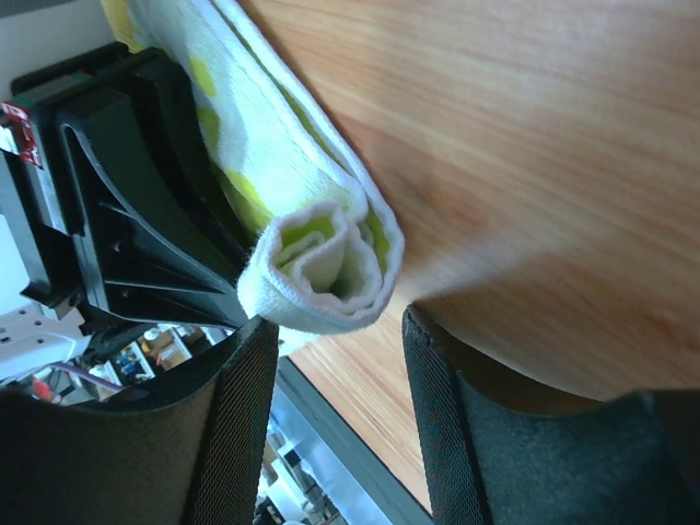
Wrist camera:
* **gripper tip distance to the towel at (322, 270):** 3.7 cm
